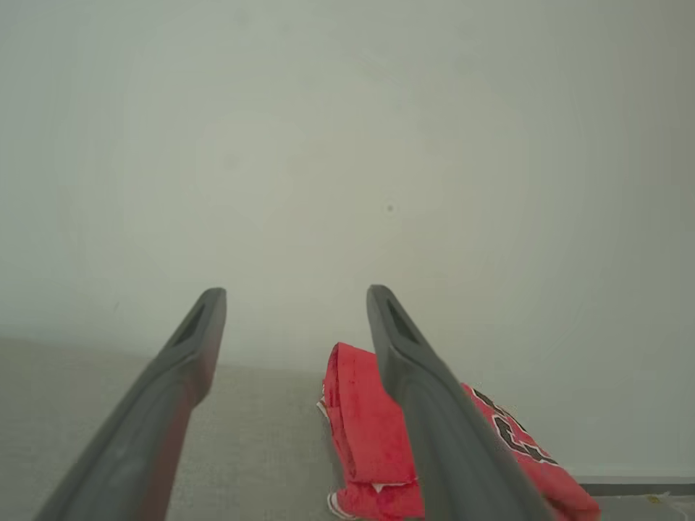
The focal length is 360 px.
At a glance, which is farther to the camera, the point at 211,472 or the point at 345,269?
the point at 345,269

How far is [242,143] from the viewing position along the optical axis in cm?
48.9

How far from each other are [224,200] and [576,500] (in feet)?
1.636

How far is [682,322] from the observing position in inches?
27.24

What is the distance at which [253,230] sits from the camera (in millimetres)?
517

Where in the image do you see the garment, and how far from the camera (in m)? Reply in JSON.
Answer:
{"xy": [363, 426], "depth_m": 0.288}

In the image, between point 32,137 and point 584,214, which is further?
point 584,214

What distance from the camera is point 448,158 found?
547 millimetres

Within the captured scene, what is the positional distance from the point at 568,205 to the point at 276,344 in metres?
0.515

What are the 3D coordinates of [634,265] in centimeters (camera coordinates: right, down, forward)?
(49.0, 1.0, 64.4)

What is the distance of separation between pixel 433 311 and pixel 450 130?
27.6 centimetres

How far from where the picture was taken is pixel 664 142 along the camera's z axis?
23.73 inches

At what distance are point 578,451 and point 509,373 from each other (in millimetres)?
269

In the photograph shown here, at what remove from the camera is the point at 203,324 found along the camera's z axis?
0.086 metres

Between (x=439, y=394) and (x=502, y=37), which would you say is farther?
(x=502, y=37)

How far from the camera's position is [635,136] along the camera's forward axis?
0.593 metres

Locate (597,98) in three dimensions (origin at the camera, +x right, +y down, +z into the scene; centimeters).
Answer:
(36.8, -23.8, 56.8)

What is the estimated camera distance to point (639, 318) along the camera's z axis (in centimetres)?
67.0
